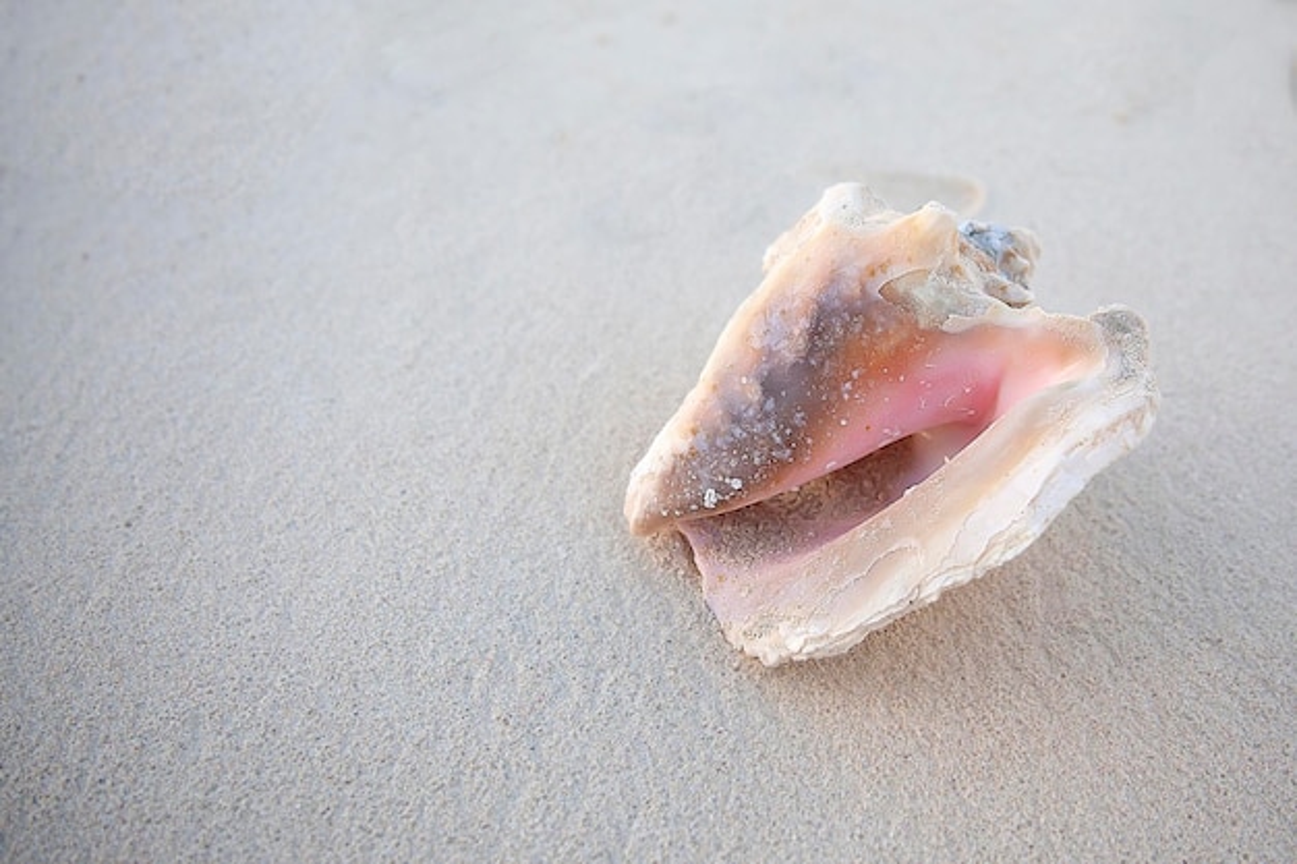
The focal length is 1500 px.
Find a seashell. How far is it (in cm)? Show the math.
Pixel: (883, 425)
Opposite edges: (697, 558), (1128, 309)
Size in the image = √((1128 − 697)² + (558 − 309)²) = 498 px
Actual size ≈ 16.5 cm
Distance = focal length × actual size / size in the image = 1500 × 16.5 / 498 = 49.7 cm
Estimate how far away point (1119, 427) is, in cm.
45.7
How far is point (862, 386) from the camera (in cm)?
50.0
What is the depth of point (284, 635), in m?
0.521
